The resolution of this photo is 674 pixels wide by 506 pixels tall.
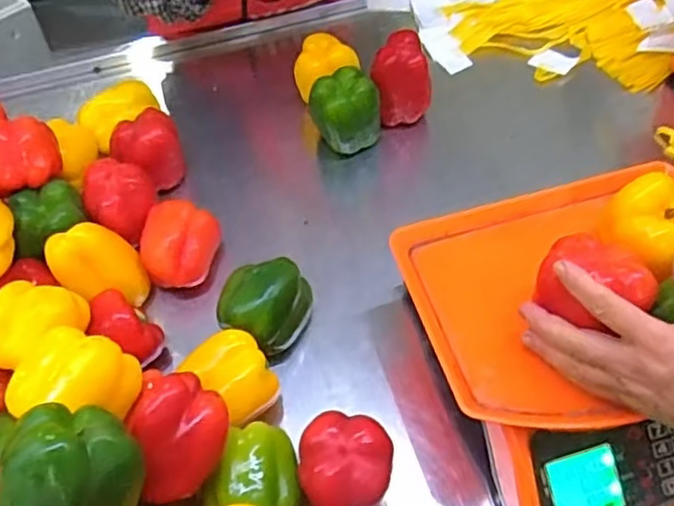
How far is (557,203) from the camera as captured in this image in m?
0.60

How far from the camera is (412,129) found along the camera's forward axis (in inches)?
33.81

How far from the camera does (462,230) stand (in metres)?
0.59

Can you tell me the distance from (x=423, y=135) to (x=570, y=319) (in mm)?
428

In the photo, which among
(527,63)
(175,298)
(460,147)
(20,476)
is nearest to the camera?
(20,476)

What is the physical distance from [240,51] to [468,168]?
1.396 feet

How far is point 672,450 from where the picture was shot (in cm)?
53.5

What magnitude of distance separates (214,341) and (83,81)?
0.53 meters

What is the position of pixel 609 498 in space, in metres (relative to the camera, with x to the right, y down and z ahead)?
(0.219, 0.198, 0.523)

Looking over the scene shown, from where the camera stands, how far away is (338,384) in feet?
2.08

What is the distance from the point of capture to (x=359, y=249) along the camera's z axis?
719 millimetres

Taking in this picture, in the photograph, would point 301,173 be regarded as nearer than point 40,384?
No

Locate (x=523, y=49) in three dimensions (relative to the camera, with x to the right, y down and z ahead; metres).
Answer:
(0.264, -0.288, 0.921)

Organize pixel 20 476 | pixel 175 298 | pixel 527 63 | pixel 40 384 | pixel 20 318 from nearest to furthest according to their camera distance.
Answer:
pixel 20 476 → pixel 40 384 → pixel 20 318 → pixel 175 298 → pixel 527 63

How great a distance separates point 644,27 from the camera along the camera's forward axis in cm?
92.5

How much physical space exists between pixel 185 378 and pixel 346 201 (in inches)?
13.83

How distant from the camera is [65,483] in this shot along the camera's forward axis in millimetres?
399

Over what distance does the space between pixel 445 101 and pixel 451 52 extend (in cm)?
9.3

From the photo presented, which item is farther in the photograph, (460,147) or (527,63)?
(527,63)

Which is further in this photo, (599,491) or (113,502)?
(599,491)

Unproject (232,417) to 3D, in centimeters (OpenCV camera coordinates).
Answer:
(-8.6, 13.6, 53.8)

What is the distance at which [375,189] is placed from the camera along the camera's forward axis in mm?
800

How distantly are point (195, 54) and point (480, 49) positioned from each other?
43.1cm
